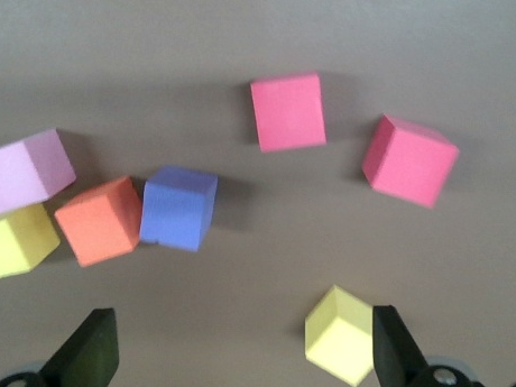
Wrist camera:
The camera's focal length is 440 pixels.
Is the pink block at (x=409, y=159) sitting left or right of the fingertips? right
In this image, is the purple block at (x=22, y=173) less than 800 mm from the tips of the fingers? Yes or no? yes
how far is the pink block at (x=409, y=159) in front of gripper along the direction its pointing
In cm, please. about 22.3 cm
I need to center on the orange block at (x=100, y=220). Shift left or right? left
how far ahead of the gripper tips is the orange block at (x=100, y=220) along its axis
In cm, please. about 25.6 cm
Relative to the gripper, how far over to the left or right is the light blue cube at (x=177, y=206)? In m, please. left 0.078 m
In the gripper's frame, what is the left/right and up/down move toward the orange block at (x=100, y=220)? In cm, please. left 15.5 cm, then down 3.3 cm
